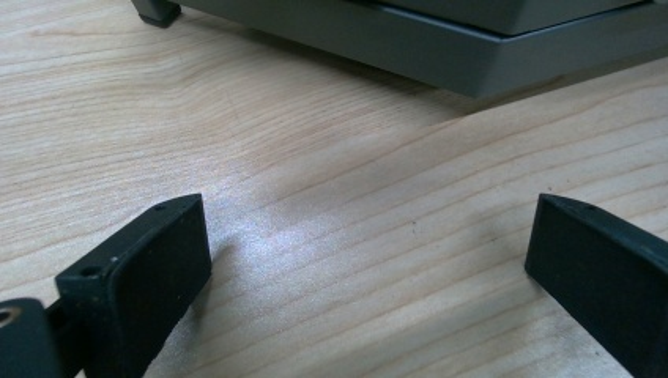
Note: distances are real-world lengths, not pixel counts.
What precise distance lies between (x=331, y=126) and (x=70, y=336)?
8.9 centimetres

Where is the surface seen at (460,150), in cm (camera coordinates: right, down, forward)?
(4.3, -1.3, 11.4)

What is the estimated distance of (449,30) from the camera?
0.284ft

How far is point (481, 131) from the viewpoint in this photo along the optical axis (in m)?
0.12

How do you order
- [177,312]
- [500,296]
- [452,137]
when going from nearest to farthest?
[177,312] < [500,296] < [452,137]

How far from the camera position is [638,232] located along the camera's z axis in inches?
2.43

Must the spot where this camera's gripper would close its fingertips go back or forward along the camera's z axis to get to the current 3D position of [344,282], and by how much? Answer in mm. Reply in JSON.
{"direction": "back", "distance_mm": 17}

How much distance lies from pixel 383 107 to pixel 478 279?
2.55 inches

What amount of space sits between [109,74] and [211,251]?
0.09m

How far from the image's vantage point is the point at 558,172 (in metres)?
0.11

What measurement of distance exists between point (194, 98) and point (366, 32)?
0.07 meters

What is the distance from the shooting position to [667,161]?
112mm

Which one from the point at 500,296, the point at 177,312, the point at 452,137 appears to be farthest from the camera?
the point at 452,137

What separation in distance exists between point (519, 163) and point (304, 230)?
0.07 meters

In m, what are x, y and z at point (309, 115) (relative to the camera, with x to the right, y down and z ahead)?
(-0.008, -0.026, 0.121)

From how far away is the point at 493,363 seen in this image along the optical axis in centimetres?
8.6

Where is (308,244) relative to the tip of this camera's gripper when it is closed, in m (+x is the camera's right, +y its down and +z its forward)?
(-0.018, 0.010, -0.012)

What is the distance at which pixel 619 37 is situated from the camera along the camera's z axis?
0.319 feet

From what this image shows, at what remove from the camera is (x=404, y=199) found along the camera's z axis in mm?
107

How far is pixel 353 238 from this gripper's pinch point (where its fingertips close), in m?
0.01

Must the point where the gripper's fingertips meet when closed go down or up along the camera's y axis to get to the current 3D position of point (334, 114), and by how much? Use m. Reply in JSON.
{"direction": "up", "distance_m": 0.033}

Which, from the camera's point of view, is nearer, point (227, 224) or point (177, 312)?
point (177, 312)

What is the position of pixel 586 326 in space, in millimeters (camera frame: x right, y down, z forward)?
(51, 28, 67)

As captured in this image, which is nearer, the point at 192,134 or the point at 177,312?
the point at 177,312

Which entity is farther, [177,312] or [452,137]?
[452,137]

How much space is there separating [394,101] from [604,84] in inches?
3.15

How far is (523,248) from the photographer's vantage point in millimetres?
100
